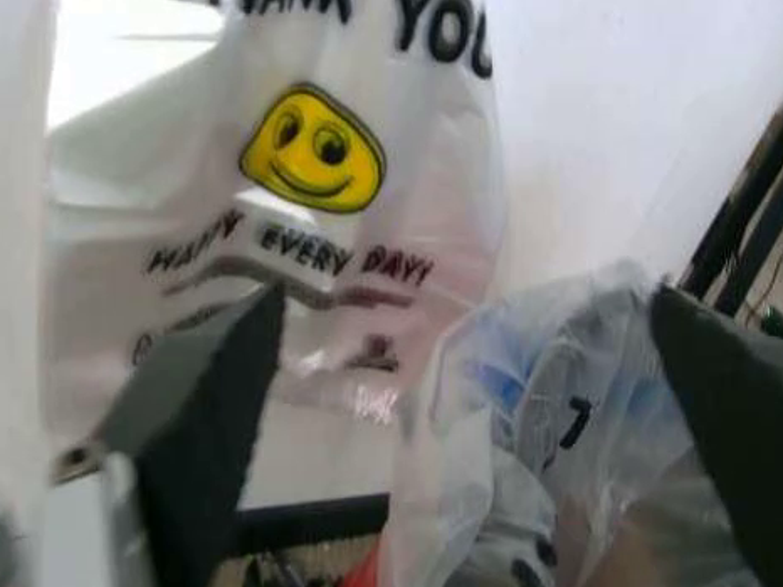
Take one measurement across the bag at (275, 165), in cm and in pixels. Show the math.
Real span: about 27.3 cm
Edges: (48, 179), (498, 153)
Span in the image = sqrt((498 - 48)^2 + (179 - 153)^2) = 451 px
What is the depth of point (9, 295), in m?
0.34
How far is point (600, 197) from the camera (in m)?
0.53
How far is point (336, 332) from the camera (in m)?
0.43
